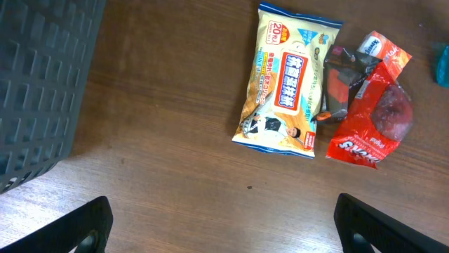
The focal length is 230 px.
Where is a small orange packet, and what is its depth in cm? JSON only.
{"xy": [377, 46], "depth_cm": 35.7}
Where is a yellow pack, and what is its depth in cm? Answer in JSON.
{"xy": [276, 130], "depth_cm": 34.9}
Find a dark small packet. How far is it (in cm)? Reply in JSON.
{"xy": [349, 65], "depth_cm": 35.8}
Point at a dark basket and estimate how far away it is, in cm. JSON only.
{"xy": [49, 27], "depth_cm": 25.0}
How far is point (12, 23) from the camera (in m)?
0.203
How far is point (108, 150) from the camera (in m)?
0.376
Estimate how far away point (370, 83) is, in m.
0.347
